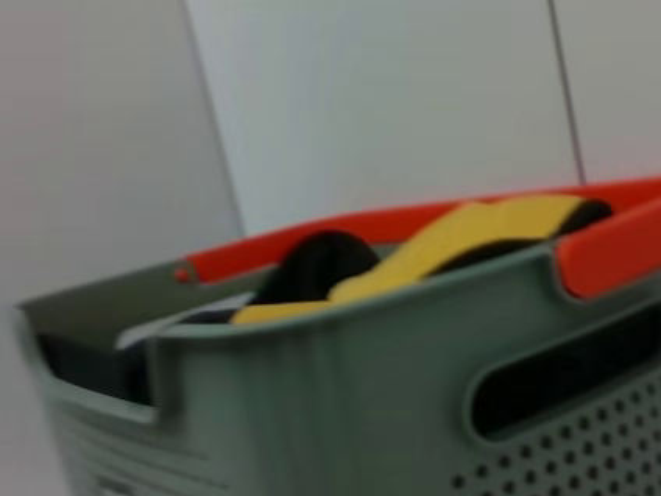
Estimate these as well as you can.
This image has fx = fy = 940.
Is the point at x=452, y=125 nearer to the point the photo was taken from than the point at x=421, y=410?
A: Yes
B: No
B

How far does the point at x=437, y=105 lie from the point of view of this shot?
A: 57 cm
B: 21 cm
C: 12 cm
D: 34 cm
A

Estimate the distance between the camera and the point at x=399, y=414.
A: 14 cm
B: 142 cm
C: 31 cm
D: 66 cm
C

